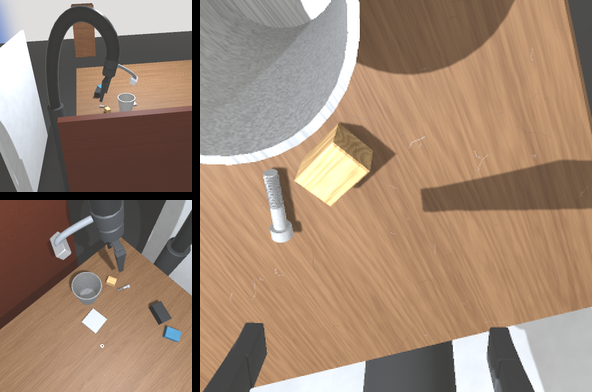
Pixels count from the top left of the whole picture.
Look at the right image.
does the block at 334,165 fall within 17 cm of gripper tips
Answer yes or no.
Yes
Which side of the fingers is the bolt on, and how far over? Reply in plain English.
It's 6 cm left.
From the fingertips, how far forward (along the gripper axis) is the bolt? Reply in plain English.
Around 10 cm to go.
